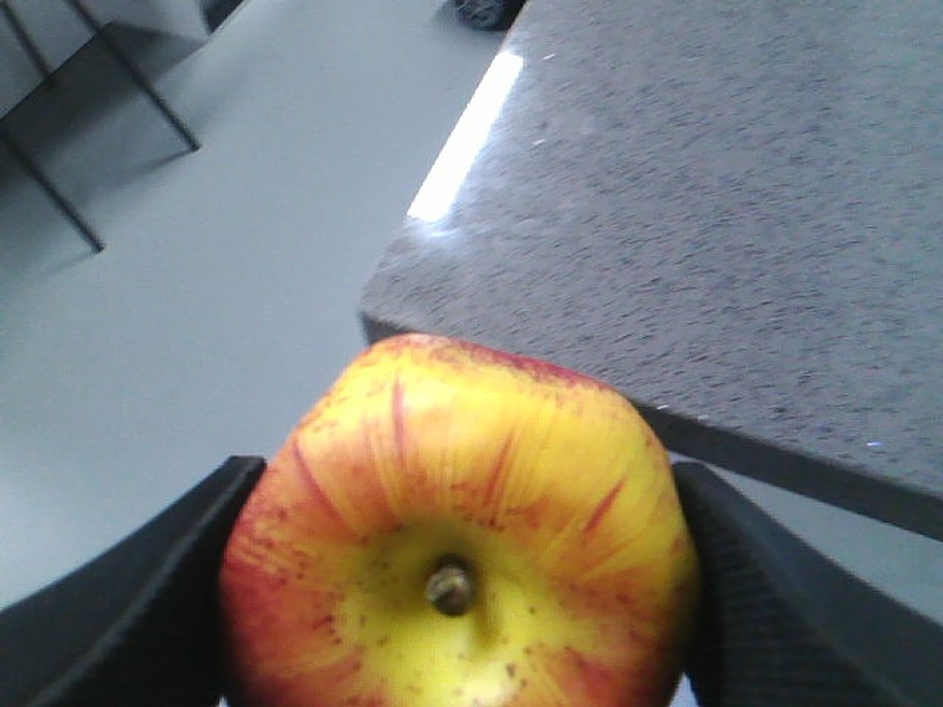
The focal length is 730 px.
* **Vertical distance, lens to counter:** 30.3 centimeters
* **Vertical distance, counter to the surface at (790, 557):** 21.7 centimeters
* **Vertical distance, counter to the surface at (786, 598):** 22.4 centimeters
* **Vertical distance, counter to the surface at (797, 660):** 22.5 centimeters
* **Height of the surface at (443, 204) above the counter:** 0.0 centimeters
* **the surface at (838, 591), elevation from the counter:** 22.2 centimeters
